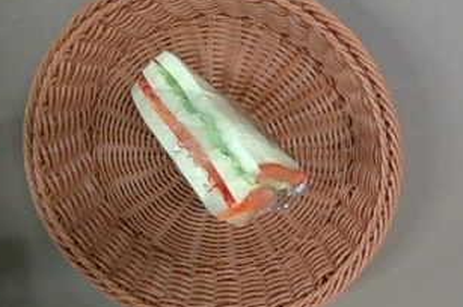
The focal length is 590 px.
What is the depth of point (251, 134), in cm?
40.9
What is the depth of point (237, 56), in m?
0.467
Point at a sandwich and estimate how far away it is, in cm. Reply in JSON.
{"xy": [216, 137], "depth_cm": 40.3}
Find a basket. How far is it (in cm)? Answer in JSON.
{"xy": [74, 197], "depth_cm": 48.0}
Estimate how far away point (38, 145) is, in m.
0.450
